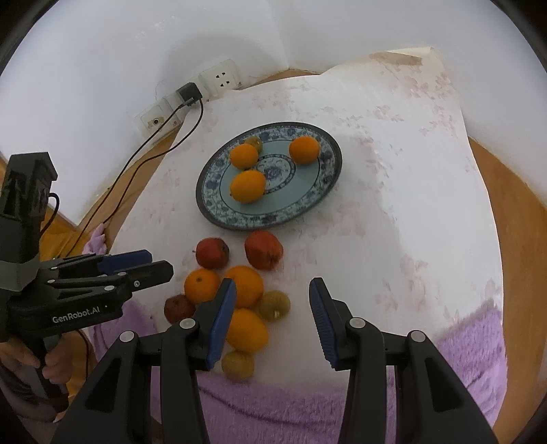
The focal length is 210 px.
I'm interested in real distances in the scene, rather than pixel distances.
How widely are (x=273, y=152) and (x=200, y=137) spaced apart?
0.19 meters

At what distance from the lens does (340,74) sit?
309 millimetres

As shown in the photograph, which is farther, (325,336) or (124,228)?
(124,228)

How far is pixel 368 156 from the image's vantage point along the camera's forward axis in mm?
222

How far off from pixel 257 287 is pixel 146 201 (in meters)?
0.27

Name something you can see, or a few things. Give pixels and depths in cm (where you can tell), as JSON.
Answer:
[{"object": "purple fuzzy towel", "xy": [471, 345]}, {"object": "small greenish fruit", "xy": [254, 142], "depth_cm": 25.7}, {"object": "blue-patterned plate", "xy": [212, 202], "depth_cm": 23.8}]

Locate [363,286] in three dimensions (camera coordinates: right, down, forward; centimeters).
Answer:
(7.2, 4.6, 15.5)

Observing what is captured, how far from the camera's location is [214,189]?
0.828ft

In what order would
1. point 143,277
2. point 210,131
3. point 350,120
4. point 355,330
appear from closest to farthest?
point 355,330 → point 143,277 → point 350,120 → point 210,131

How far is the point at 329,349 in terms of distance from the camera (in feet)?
0.23

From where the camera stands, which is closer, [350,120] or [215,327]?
[215,327]

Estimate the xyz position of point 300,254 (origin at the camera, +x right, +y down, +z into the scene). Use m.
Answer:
(0.023, 0.023, 0.186)

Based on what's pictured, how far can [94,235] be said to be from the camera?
0.29 meters

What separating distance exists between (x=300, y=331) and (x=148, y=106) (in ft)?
1.70

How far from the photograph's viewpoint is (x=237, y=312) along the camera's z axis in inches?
5.78

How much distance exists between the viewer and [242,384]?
0.13 metres

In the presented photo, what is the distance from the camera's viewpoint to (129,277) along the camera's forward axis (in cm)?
12.4
